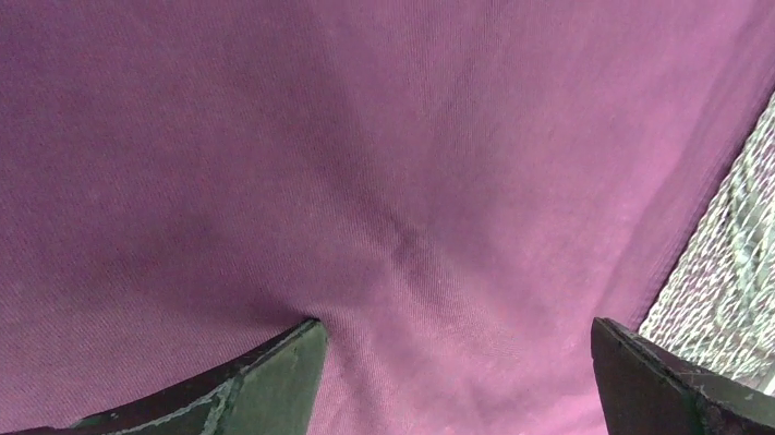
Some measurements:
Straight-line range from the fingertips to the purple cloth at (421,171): 0.048 m.
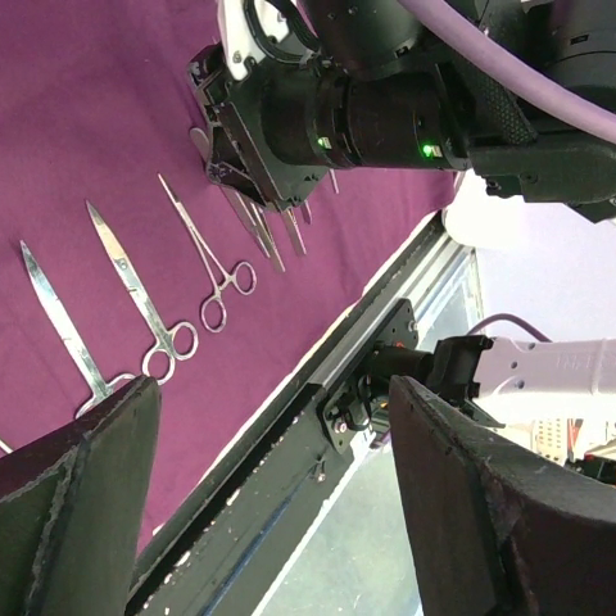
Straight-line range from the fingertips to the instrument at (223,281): 0.283 m.
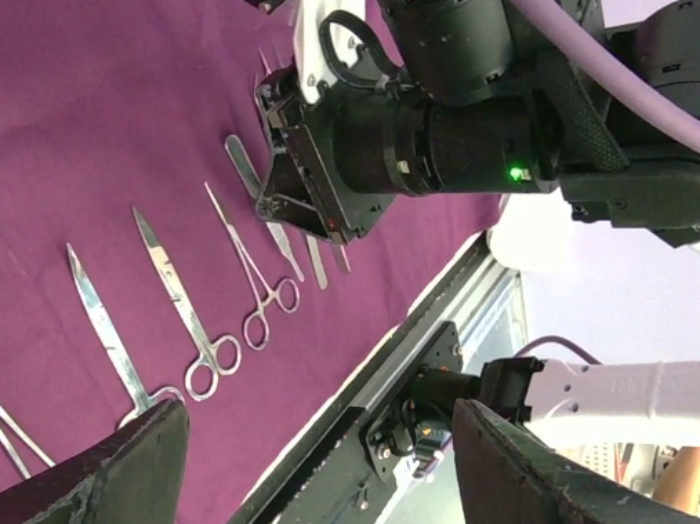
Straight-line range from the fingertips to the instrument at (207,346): 0.263 m.
